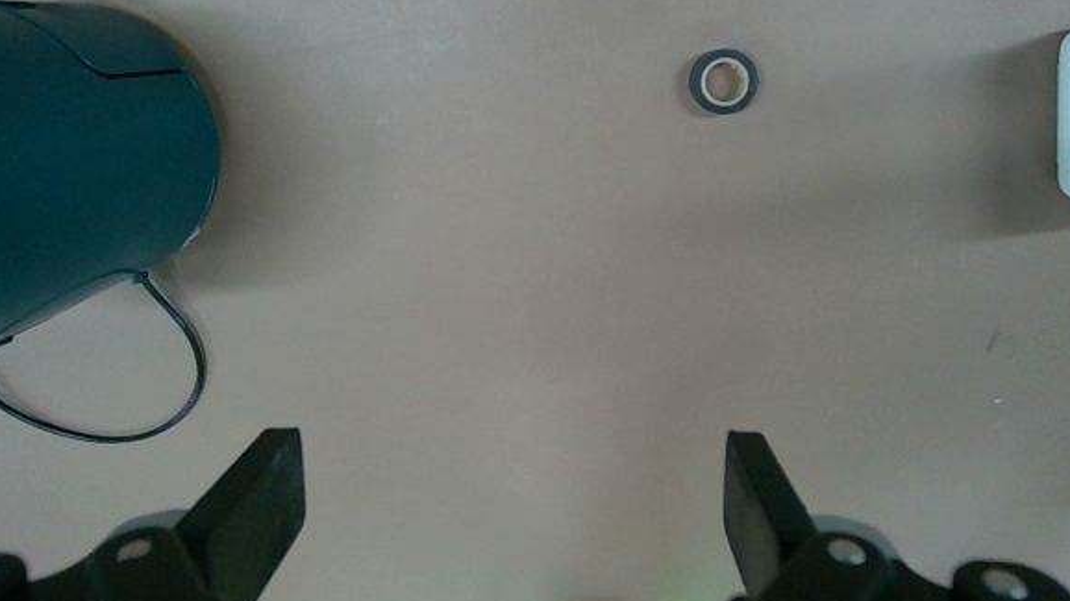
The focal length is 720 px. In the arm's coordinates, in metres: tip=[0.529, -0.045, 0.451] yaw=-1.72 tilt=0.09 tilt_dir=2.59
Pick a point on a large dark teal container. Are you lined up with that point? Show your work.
Large dark teal container: at (91, 148)
Spot straight below the gripper: (566, 188)
Offset right in the image ≈ -0.301 m
Offset up in the image ≈ 0.055 m
Image right, in the arm's axes = (cos(yaw), sin(yaw)) = (cos(-1.72), sin(-1.72)) = (-0.149, -0.989)
Image up, in the arm's axes = (-sin(yaw), cos(yaw)) = (0.989, -0.149)
Move = offset right × image right + offset up × image up = -0.301 × (-0.149, -0.989) + 0.055 × (0.989, -0.149) = (0.099, 0.289) m
New position = tip + move = (0.529, -0.045) + (0.099, 0.289) = (0.628, 0.244) m
Length of the move = √(0.099² + 0.289²) = 0.305 m
Lined up (within 0.02 m)? 0.305 ≥ 0.02, so no
